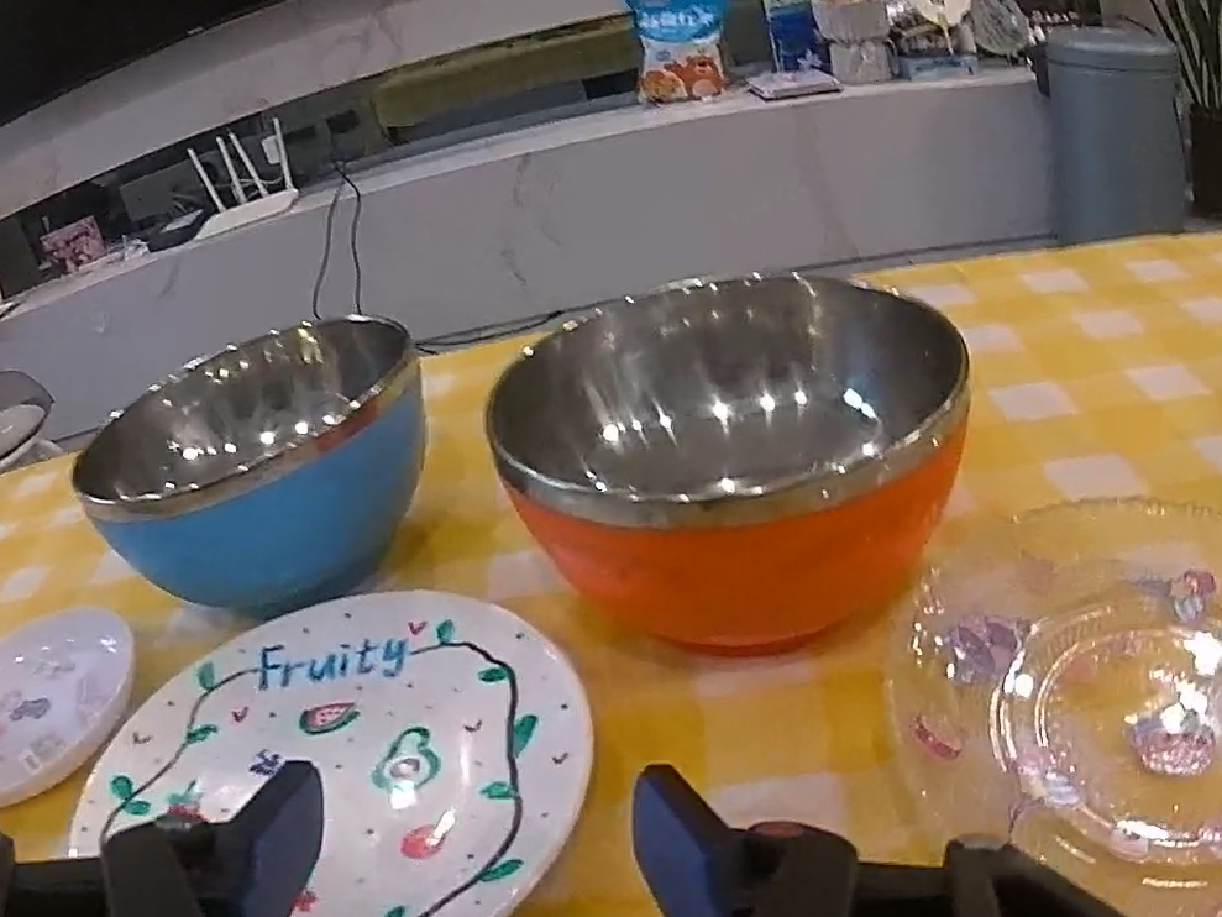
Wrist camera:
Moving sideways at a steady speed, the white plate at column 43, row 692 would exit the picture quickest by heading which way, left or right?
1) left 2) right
1) left

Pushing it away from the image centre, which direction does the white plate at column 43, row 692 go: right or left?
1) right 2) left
2) left

